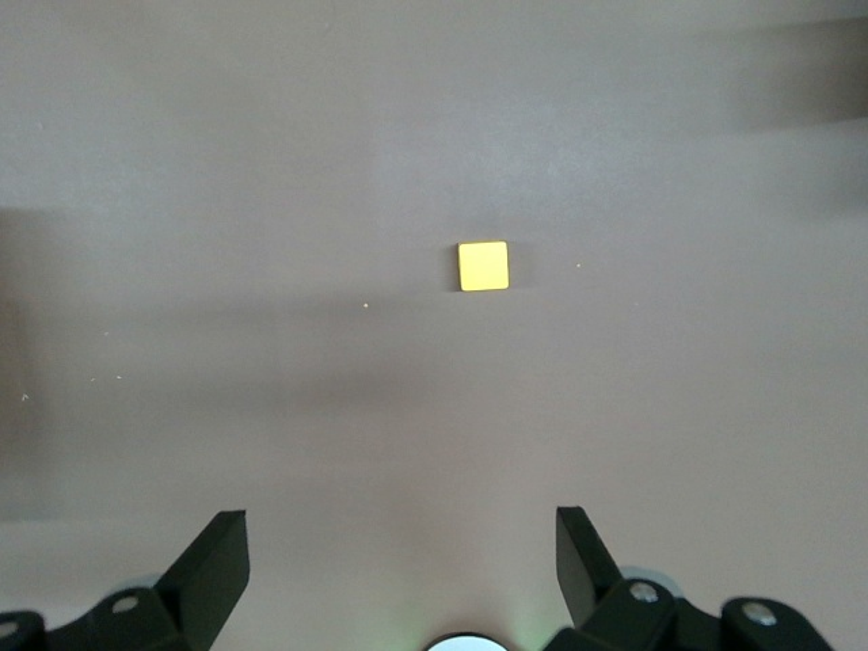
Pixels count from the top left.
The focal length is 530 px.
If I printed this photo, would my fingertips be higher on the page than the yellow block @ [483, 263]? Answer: No.
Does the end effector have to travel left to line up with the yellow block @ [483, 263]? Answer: No.
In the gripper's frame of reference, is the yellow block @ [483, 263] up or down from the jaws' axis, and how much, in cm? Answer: Up 8.1 cm.
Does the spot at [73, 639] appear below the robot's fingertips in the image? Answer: Yes.
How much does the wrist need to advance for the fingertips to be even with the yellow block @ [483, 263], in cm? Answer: 40.4 cm.
